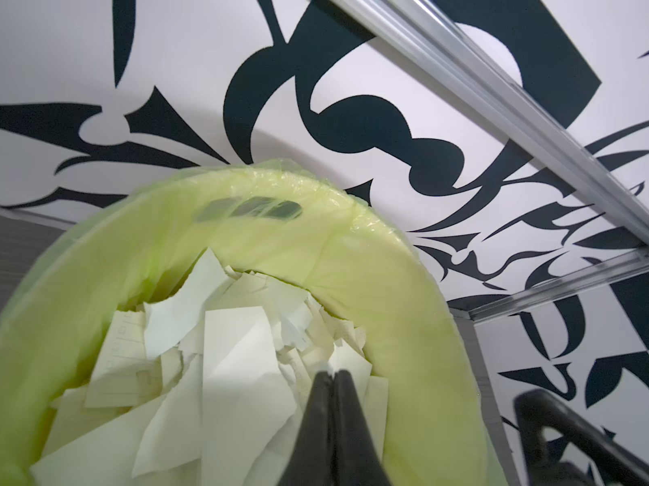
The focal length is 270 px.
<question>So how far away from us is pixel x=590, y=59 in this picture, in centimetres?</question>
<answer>24.0 centimetres</answer>
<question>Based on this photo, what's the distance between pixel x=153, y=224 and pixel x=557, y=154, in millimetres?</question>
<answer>409 millimetres</answer>
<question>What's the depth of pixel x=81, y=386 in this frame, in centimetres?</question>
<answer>16.4 centimetres</answer>
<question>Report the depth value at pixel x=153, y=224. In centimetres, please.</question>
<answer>15.8 centimetres</answer>
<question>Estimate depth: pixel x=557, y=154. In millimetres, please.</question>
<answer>310 millimetres</answer>
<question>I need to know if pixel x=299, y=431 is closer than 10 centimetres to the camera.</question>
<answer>yes</answer>
